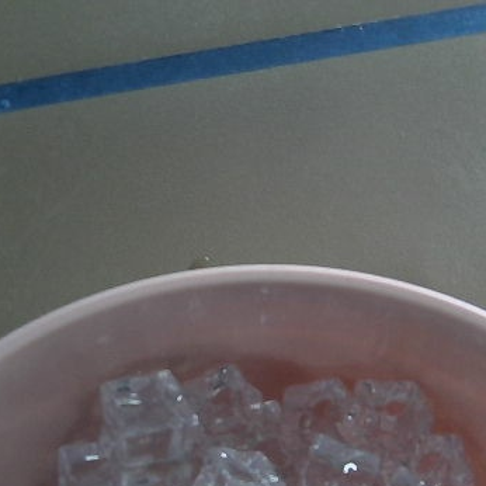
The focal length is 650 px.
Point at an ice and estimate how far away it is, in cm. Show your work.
Position in the image: (152, 424)
Edges: (104, 426), (191, 411)
Span in the image = √((191 − 104)² + (426 − 411)²) = 88 px
Actual span ≈ 2.4 cm
Distance = focal length × actual span / span in the image = 650 × 2.4 / 88 = 17.7 cm
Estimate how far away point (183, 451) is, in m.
0.181
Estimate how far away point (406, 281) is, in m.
0.227
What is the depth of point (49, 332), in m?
0.127
